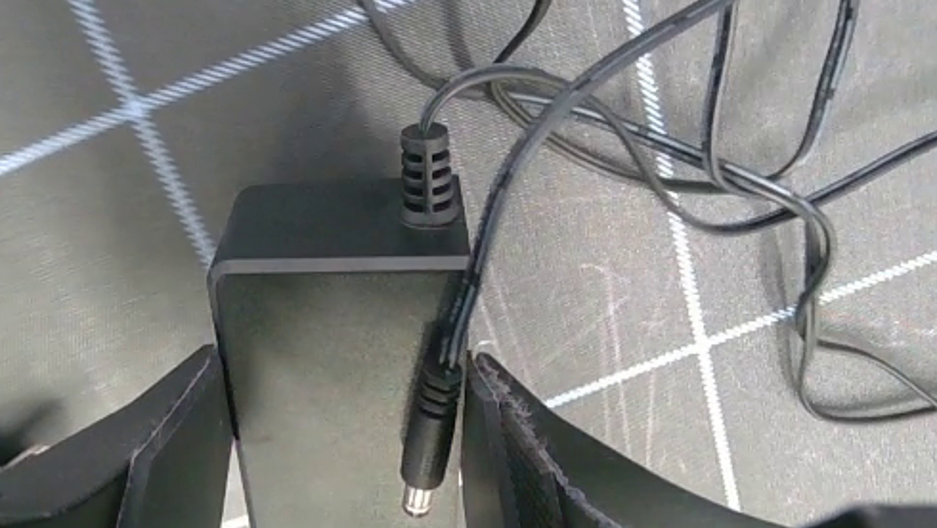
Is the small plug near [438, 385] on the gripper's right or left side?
right
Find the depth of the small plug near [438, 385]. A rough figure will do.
13 centimeters
